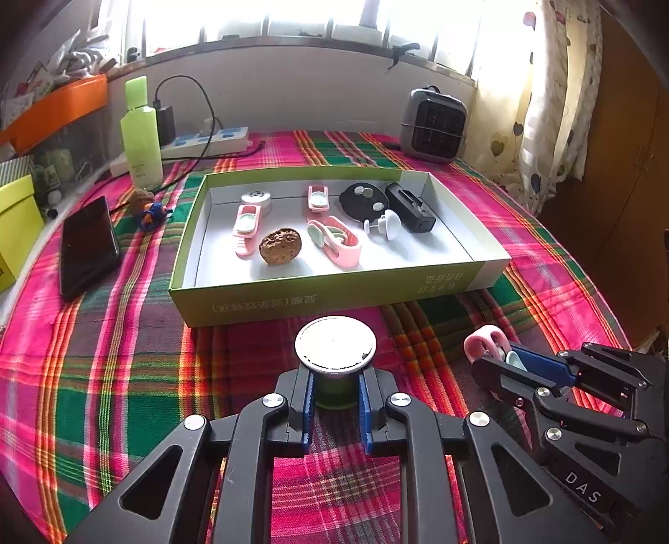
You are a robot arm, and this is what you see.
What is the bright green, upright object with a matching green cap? A plastic bottle
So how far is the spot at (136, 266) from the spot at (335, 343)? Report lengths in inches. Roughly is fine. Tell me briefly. About 7 in apart.
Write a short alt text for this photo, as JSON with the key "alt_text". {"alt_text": "Black gripper jaws around a round, white-topped object on a colorful plaid tablecloth, with a shallow box of small items behind it."}
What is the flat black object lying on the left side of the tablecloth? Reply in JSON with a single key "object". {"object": "smartphone"}
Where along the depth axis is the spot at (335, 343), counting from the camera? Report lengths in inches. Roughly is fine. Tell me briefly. 4 in.
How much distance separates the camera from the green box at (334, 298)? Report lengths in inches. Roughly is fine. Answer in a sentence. I'd estimate 6 in.
